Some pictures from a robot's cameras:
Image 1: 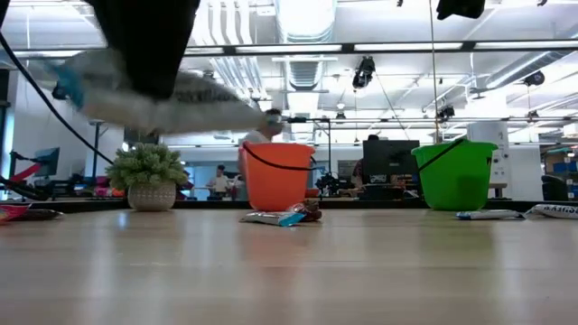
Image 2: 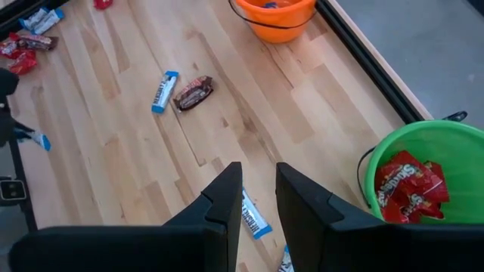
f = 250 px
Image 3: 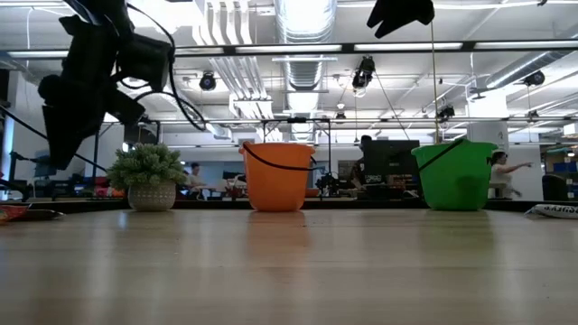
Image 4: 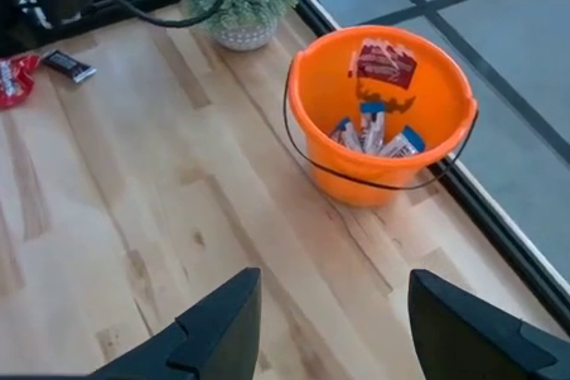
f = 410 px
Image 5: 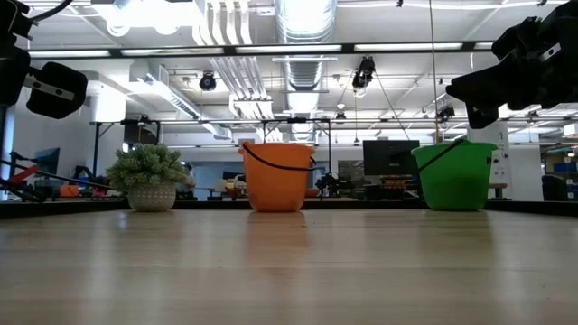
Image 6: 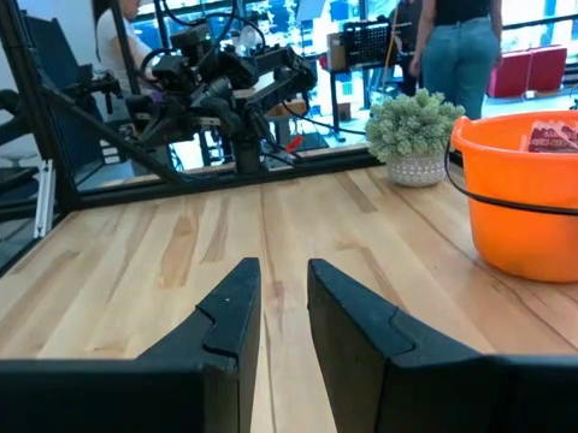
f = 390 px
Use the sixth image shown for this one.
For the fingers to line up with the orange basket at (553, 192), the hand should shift 22.1 cm right.
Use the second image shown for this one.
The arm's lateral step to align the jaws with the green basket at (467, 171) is 28.8 cm right.
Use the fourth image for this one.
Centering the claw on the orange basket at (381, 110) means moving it 7.3 cm right and 1.1 cm up.
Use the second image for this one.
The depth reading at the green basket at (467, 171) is 32.0 cm.
